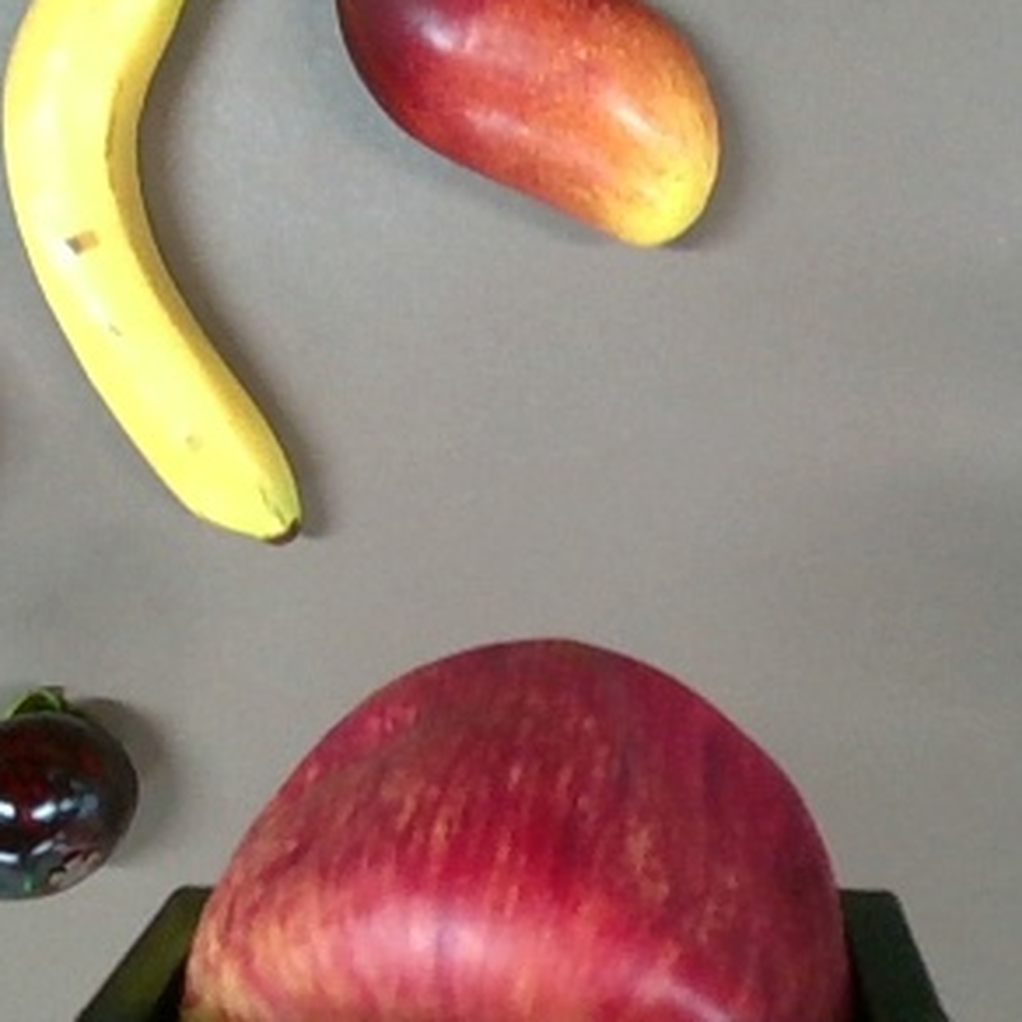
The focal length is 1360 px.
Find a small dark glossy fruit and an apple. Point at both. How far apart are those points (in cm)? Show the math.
Small dark glossy fruit: at (33, 796), depth ≈ 42.3 cm
Apple: at (509, 967), depth ≈ 11.9 cm
Gap in the image plane ≈ 18.3 cm
Depth gap = 42.3 − 11.9 = 30.4 cm
Straight-line distance = √(gap in the image plane² + depth gap²) = √(18.3² + 30.4²) = 35.5 cm
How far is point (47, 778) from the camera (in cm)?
42.6
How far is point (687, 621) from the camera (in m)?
0.443
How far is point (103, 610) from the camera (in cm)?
45.6
